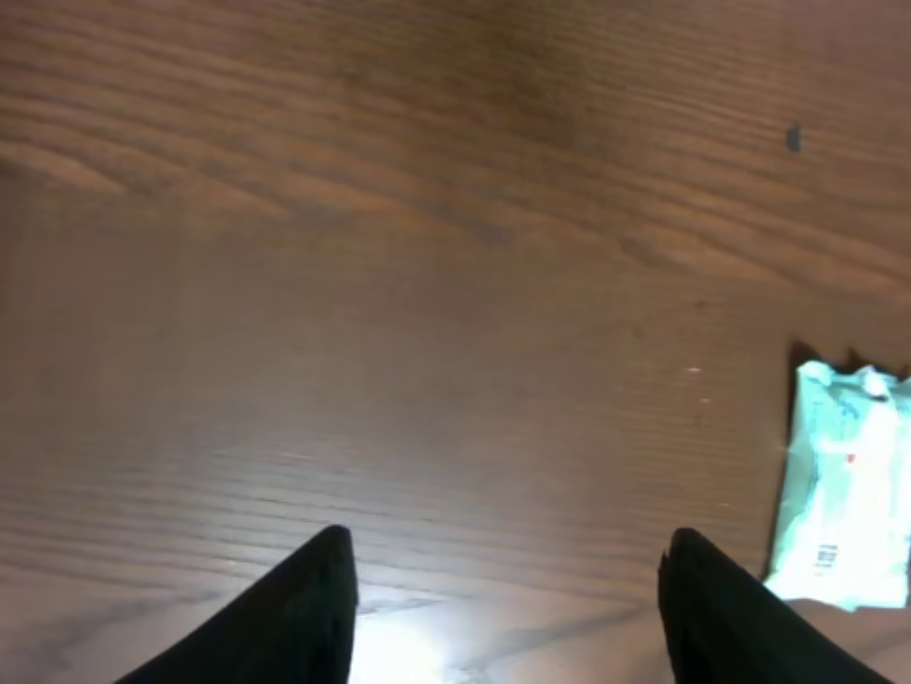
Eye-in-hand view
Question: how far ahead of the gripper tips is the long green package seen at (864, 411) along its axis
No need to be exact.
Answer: About 20 centimeters

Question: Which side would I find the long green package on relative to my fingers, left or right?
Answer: Right

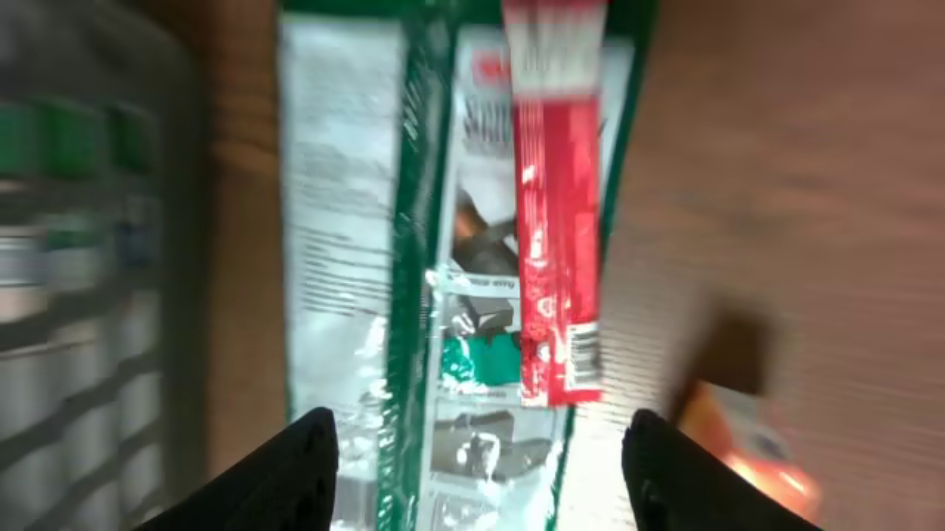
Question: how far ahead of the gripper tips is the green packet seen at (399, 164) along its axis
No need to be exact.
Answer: About 11 centimeters

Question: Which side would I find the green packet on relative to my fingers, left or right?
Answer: Left

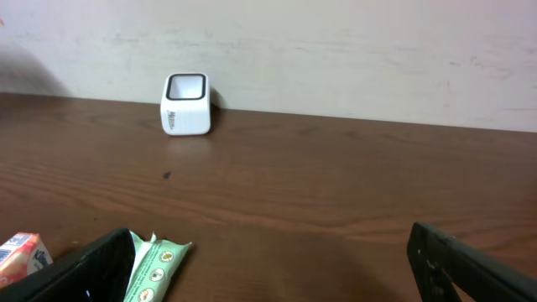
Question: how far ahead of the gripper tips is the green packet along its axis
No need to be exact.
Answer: About 12 centimeters

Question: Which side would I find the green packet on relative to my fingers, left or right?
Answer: Left

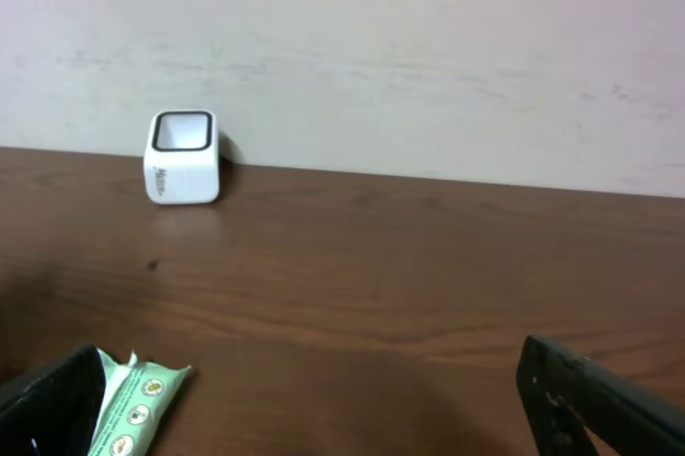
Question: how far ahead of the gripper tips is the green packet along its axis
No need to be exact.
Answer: About 12 centimeters

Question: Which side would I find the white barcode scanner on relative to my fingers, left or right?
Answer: Left

